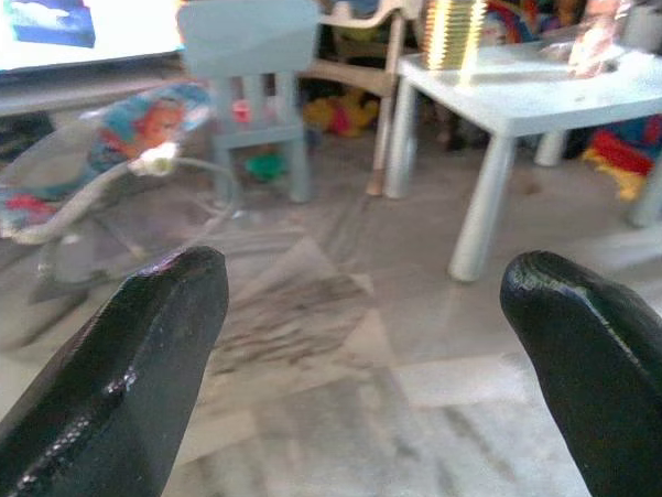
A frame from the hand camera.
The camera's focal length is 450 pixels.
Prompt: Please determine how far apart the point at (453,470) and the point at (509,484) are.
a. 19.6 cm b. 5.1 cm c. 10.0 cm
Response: c

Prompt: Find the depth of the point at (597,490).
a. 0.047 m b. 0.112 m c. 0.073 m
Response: c

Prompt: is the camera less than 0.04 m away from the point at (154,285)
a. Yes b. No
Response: b

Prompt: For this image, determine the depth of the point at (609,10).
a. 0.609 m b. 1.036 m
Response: b

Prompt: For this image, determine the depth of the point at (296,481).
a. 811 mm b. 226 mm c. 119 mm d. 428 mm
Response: a

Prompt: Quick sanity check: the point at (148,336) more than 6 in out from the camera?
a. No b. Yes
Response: a

